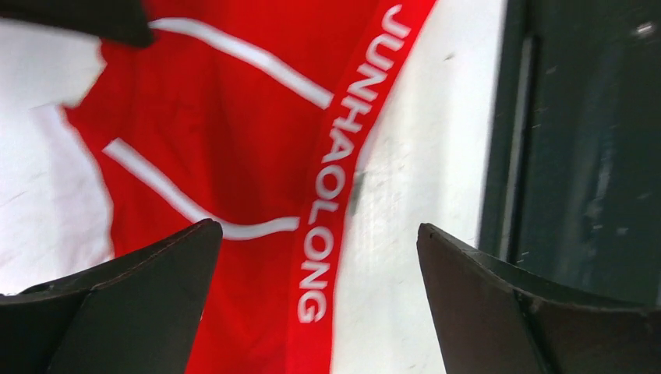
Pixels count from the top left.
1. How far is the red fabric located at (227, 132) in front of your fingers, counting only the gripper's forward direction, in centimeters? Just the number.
9.2
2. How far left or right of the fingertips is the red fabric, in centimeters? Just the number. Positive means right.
-6.4
